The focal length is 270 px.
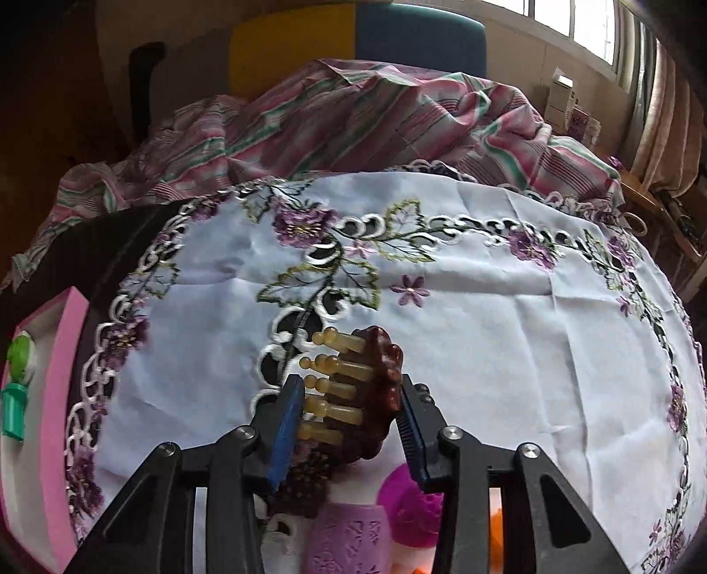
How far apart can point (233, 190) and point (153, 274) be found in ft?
0.470

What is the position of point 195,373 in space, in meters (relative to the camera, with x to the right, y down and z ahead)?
(-0.108, 0.046, 0.167)

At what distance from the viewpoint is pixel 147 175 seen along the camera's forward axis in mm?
437

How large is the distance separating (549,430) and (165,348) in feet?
0.954

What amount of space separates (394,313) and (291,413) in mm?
121

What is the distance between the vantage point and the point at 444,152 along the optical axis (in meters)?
0.323

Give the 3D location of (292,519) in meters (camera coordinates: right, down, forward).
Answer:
(-0.031, 0.118, 0.116)

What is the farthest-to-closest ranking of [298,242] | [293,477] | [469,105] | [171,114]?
1. [171,114]
2. [469,105]
3. [298,242]
4. [293,477]

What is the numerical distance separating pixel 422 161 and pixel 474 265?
17.7cm

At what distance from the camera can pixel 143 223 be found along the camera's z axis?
0.970 feet

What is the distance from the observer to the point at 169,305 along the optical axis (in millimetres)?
200

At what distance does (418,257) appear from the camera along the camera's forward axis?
0.728 feet

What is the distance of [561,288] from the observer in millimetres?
201

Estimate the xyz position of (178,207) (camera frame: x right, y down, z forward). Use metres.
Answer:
(-0.228, -0.137, 0.296)

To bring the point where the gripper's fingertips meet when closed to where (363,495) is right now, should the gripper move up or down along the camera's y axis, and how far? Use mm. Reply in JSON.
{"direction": "down", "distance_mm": 68}

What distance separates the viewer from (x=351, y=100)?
1.175 feet

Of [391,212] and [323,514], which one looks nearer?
[323,514]

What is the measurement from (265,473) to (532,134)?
1.603 feet

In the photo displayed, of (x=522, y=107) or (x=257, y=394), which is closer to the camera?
(x=257, y=394)

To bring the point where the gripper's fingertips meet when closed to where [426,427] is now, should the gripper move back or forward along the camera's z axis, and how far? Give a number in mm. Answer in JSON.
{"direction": "back", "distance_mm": 45}

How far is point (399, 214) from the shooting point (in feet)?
0.837

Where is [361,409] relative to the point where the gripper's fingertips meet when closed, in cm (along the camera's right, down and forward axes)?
(0.4, 0.2, -3.1)

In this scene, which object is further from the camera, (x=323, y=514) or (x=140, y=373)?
(x=140, y=373)

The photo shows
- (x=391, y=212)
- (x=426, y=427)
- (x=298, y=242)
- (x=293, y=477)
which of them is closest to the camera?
(x=426, y=427)

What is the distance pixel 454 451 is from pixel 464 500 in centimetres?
2.2

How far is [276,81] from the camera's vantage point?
1.775ft

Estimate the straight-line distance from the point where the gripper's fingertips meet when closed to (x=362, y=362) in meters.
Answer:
0.025
